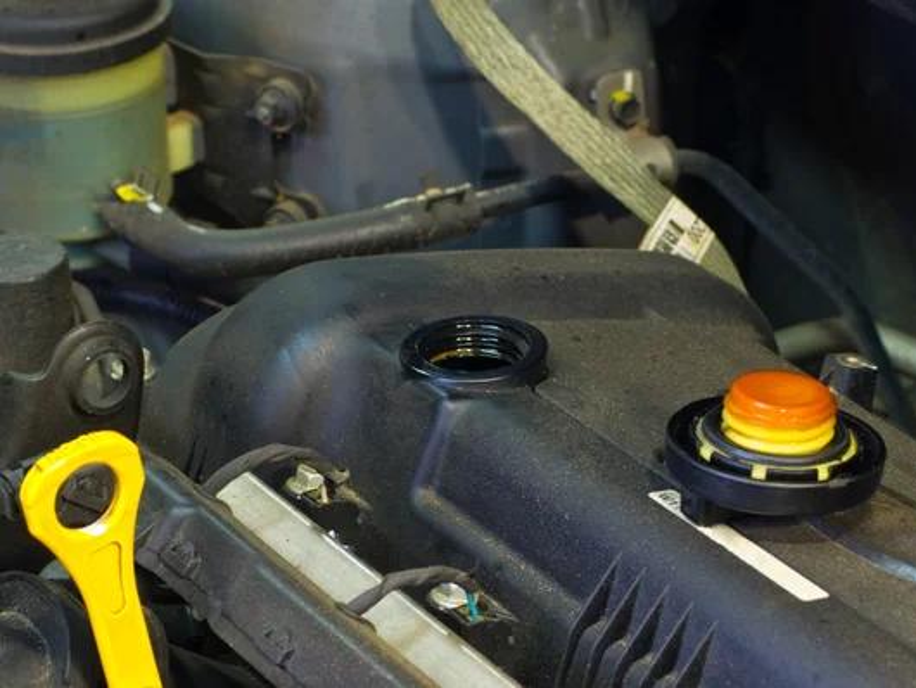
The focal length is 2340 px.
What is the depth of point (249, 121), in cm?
104.8
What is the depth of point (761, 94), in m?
1.145
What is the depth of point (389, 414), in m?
0.787
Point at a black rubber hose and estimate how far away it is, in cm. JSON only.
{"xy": [322, 230], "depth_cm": 95.7}
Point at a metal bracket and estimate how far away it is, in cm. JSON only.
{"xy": [242, 125], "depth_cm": 105.2}
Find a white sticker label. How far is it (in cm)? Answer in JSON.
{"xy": [747, 552], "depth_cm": 71.1}
